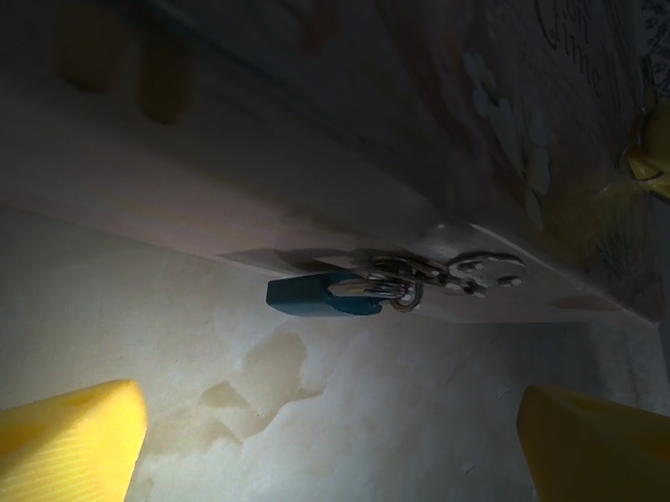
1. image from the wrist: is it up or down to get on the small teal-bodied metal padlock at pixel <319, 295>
In the picture, up.
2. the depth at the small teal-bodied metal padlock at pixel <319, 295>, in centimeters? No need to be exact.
Approximately 10cm.
